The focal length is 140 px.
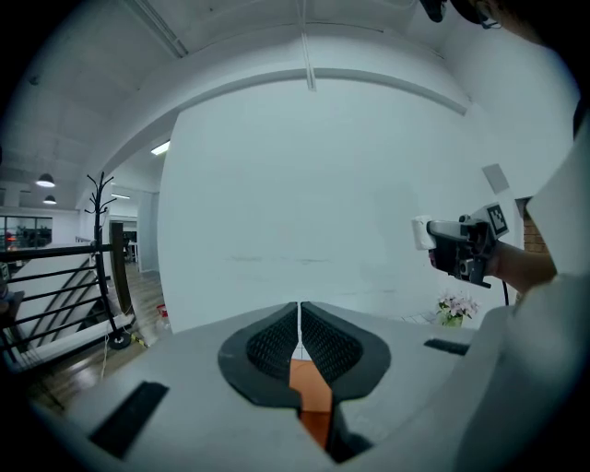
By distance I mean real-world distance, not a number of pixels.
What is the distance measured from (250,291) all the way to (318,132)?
85.6 cm

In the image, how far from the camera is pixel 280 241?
617 mm

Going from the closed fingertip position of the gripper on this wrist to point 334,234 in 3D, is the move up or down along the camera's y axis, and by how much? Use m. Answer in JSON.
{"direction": "up", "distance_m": 0.053}

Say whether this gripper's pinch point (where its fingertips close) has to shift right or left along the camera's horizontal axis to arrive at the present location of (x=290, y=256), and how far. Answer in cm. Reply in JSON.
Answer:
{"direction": "left", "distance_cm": 3.5}

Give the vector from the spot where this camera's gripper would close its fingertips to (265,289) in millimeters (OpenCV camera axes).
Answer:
(-155, 210, 518)

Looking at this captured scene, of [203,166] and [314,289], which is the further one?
[203,166]

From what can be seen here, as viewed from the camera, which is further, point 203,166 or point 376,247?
point 203,166

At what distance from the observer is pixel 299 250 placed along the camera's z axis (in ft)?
1.996

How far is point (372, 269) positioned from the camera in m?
0.575

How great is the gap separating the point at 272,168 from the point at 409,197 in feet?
2.225

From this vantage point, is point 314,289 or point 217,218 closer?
point 314,289

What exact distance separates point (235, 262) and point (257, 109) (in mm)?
862

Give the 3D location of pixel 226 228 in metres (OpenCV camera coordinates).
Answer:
(-0.350, -0.032, 0.646)

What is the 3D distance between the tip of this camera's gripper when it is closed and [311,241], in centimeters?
49.6

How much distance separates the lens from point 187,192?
2.214 feet

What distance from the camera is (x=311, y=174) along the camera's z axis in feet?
1.966

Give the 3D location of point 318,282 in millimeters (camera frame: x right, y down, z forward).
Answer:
(96, 216, 601)

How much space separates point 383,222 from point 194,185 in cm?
101.4

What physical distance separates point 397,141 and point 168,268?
1544 mm

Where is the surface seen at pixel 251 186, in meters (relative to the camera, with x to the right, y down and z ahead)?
(-0.219, -0.230, 0.630)

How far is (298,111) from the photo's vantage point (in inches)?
23.67

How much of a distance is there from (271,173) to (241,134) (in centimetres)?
31.9

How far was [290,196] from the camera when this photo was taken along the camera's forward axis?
610mm

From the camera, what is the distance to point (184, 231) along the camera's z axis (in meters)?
0.679

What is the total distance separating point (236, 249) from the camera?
0.641 metres
